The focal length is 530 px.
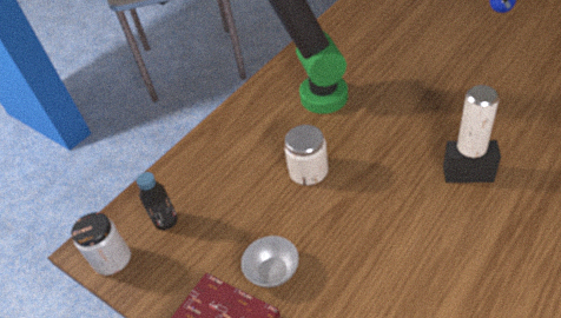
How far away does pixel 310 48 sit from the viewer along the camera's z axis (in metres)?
1.063

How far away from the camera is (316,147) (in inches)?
38.44

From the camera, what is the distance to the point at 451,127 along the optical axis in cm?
109.9

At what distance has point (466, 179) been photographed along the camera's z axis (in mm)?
988

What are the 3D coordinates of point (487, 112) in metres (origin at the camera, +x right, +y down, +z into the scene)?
(0.345, -0.078, 0.851)

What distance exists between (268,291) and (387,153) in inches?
14.96

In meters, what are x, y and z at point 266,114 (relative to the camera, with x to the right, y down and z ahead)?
(-0.029, -0.100, 1.198)

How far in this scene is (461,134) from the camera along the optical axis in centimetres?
92.0

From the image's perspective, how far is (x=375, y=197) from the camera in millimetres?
1002

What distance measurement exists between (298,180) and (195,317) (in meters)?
0.333

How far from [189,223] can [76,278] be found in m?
0.216

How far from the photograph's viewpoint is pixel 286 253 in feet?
3.047

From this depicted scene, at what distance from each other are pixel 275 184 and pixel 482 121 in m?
0.416

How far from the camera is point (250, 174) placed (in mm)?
1083
